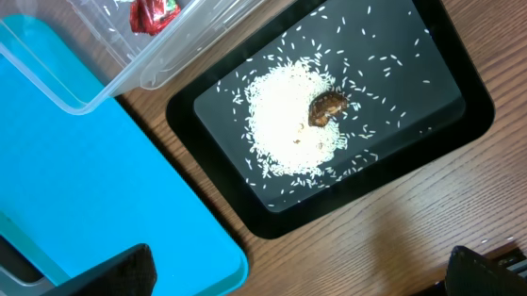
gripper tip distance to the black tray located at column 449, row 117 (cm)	27
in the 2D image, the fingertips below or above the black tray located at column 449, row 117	below
